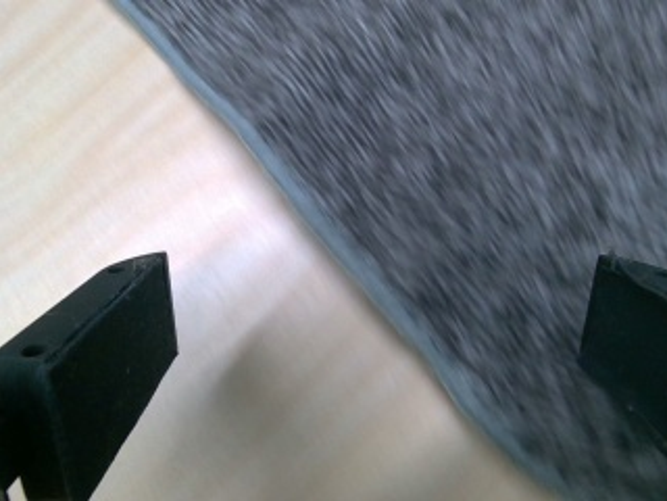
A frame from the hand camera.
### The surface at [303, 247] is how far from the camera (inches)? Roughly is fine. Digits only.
5

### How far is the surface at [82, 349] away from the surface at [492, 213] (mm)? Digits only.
97

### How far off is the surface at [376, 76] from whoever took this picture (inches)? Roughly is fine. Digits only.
5

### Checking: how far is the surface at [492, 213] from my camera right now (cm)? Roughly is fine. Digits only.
12

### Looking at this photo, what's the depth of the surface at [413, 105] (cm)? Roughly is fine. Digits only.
13

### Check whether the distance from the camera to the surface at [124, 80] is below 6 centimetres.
no

